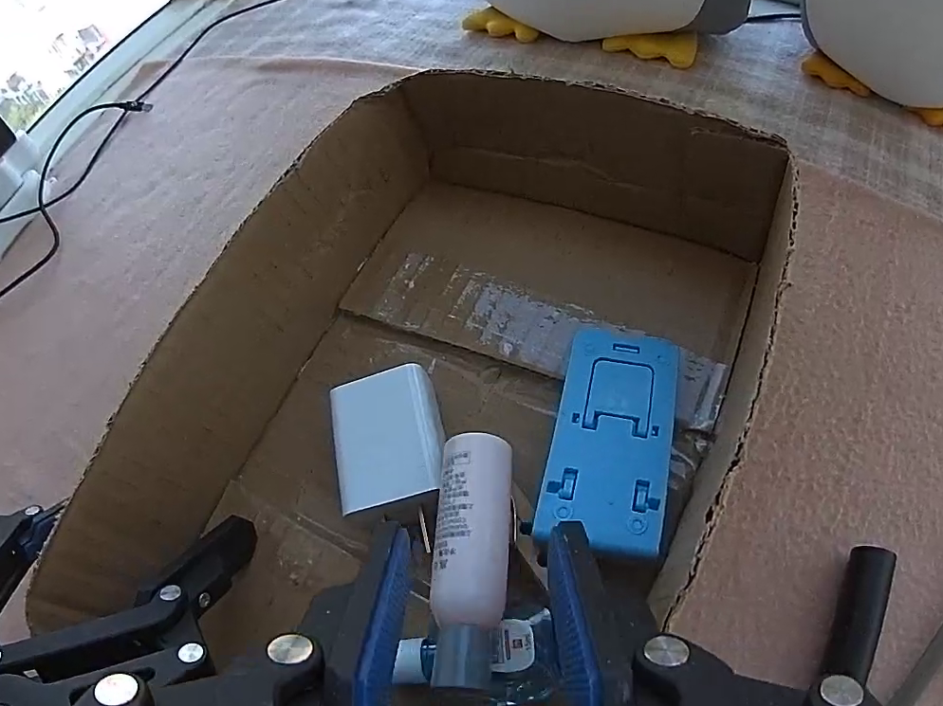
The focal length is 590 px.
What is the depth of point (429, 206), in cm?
25.2
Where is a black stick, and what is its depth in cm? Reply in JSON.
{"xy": [859, 622], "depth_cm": 13.7}
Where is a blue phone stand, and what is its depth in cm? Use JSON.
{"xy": [613, 451], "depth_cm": 17.1}
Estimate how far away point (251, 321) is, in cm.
20.4
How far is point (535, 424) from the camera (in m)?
0.197
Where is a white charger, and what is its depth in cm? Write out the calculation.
Location: (385, 442)
Edges: (333, 446), (443, 431)
Span in the image = √((443 - 333)² + (446 - 431)²) = 111 px
True span ≈ 3.6 cm
Distance = focal length · true span / span in the image = 590 · 3.6 / 111 = 19.1 cm
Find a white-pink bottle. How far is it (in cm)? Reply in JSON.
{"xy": [472, 529], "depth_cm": 14.8}
